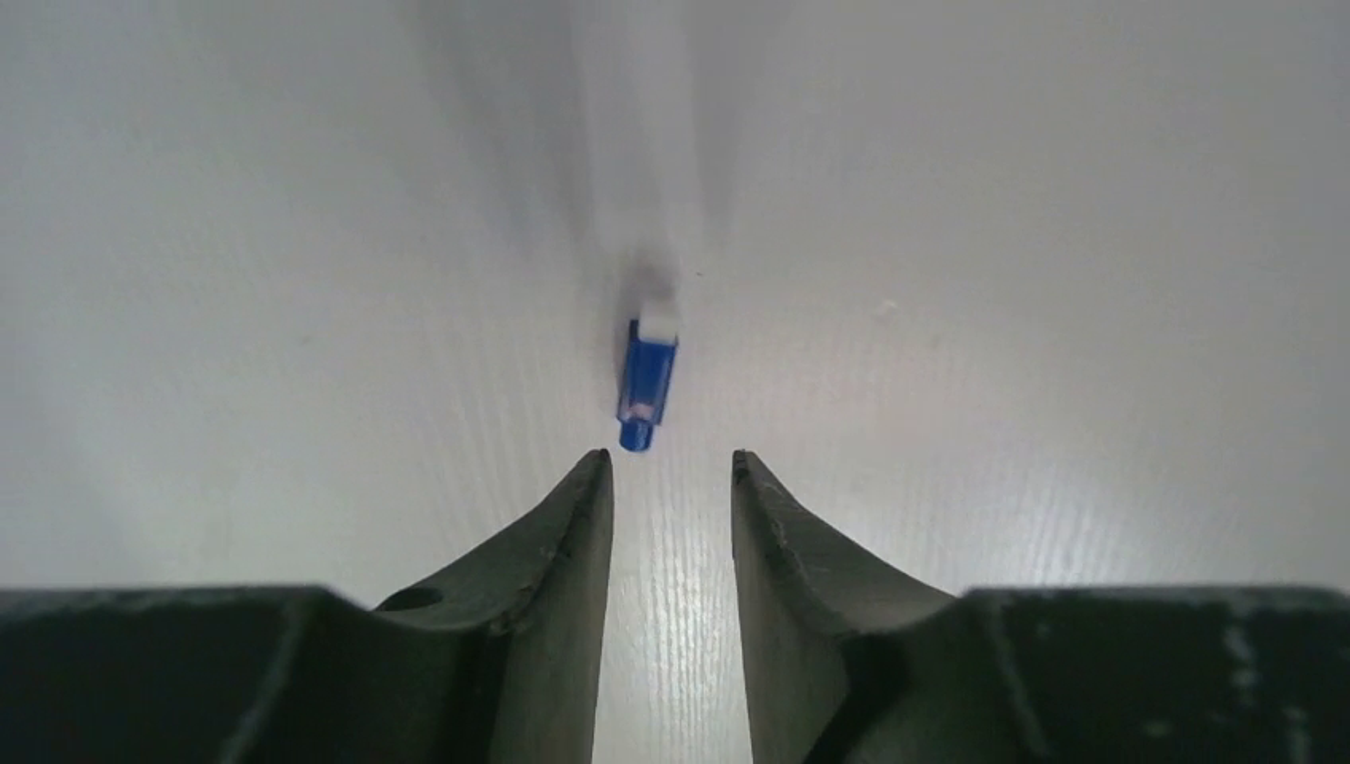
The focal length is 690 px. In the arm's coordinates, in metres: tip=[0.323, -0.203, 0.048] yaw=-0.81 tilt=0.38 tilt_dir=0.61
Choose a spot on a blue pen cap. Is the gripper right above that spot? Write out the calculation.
Blue pen cap: at (647, 387)
Going straight down, the gripper lands at: (665, 405)
Error right in the image ≈ -0.005 m
Error up in the image ≈ 0.006 m
Image right, in the arm's axes = (cos(yaw), sin(yaw)) = (cos(-0.81), sin(-0.81)) = (0.689, -0.724)
Image up, in the arm's axes = (-sin(yaw), cos(yaw)) = (0.724, 0.689)
Move = error right × image right + error up × image up = -0.005 × (0.689, -0.724) + 0.006 × (0.724, 0.689) = (0.001, 0.008) m
Goal = tip + move = (0.323, -0.203) + (0.001, 0.008) = (0.324, -0.195) m
Distance to move = √(0.001² + 0.008²) = 0.008 m
Lined up (within 0.02 m)? 0.008 < 0.02, so yes
